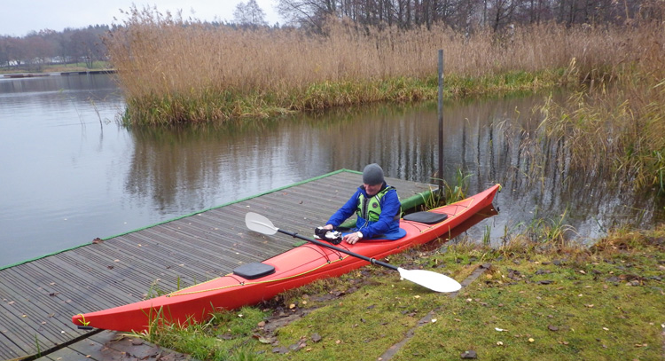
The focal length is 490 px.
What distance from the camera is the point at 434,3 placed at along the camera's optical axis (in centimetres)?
2375

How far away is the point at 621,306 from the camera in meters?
2.96

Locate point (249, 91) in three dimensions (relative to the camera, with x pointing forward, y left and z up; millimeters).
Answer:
(13406, 2287, 2446)

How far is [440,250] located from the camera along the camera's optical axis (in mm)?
4879

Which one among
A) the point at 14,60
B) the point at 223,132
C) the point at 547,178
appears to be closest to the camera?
the point at 547,178

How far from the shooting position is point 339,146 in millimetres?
9875

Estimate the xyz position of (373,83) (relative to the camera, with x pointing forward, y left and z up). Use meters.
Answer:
(15.02, -1.27, 2.99)

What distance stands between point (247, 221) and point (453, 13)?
74.9ft

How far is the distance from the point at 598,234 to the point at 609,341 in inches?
121

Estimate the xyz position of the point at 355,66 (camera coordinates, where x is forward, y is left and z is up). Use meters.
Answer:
(14.70, -0.68, 3.46)

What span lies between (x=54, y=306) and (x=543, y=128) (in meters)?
8.42

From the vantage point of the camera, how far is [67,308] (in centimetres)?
358

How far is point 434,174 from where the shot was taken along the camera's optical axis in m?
7.68

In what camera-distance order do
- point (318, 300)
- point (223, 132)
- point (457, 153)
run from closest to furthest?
point (318, 300) → point (457, 153) → point (223, 132)

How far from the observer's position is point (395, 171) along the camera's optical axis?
7.92 metres

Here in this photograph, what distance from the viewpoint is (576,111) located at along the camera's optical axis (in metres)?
7.04

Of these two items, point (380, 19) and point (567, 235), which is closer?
point (567, 235)

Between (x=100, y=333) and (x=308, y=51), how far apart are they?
1214 cm

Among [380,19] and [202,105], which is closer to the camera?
[202,105]

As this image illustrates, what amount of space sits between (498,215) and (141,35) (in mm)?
9815

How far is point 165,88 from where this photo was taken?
11.9 metres

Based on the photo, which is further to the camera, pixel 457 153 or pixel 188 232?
pixel 457 153

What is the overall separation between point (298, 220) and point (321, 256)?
4.40 ft
